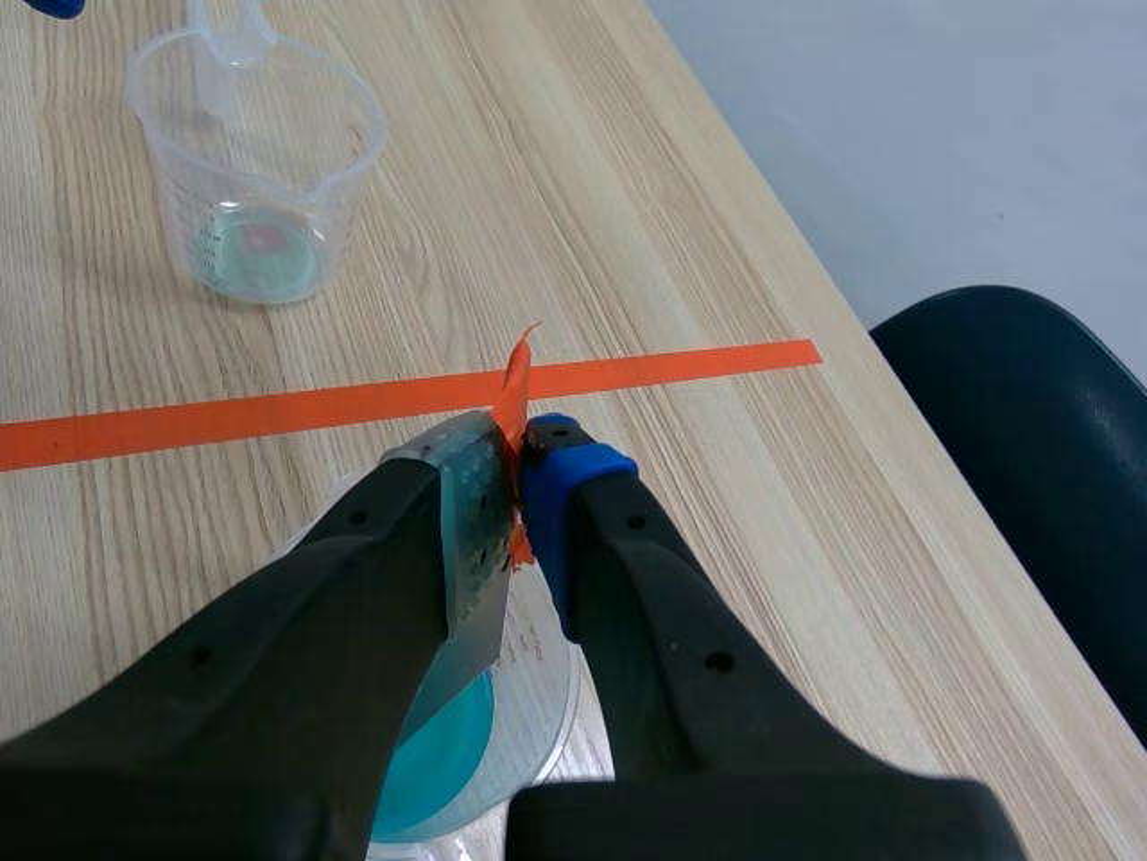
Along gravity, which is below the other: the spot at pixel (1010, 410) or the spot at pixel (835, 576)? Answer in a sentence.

The one that's lower is the spot at pixel (835, 576).

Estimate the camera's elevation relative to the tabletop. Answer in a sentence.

The camera is 0.280 m above the tabletop.

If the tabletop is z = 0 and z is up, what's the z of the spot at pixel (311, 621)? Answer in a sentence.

Relative to the tabletop, the height of the spot at pixel (311, 621) is 0.205 m.

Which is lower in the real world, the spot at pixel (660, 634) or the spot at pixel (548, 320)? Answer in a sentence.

The one that's lower is the spot at pixel (548, 320).

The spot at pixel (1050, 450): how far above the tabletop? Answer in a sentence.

Measured up from the tabletop, the spot at pixel (1050, 450) is at 0.032 m.

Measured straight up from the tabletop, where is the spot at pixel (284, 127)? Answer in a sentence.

The spot at pixel (284, 127) is 0.044 m above the tabletop.

